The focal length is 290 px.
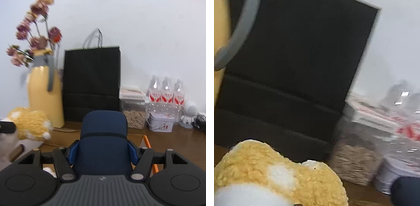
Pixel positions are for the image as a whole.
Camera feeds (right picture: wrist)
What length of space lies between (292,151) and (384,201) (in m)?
0.213

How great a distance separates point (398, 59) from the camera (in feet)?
2.138

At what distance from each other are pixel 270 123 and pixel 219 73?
17.5 cm

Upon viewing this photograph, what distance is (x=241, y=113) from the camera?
1.628 ft

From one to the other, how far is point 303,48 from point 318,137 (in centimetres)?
16.6

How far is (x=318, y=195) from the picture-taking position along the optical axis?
0.156 metres

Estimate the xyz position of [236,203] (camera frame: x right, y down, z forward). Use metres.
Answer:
(-0.038, 0.048, 0.129)

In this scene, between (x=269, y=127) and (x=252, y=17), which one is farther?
(x=269, y=127)

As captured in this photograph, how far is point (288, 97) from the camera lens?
506 millimetres

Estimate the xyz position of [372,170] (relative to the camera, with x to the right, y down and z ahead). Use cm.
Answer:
(11.6, 13.2, 56.8)

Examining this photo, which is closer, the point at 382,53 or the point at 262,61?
the point at 262,61

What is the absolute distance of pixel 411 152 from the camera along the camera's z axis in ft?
2.182

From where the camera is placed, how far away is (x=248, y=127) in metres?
0.502

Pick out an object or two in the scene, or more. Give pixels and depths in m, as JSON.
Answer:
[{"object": "plush sheep", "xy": [273, 203], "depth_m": 0.135}, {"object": "black paper bag", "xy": [292, 56], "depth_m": 0.493}]

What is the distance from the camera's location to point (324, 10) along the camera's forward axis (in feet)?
1.581

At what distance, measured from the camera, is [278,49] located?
486 millimetres

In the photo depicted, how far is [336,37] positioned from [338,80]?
7.5cm

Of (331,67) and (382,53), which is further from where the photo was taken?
(382,53)
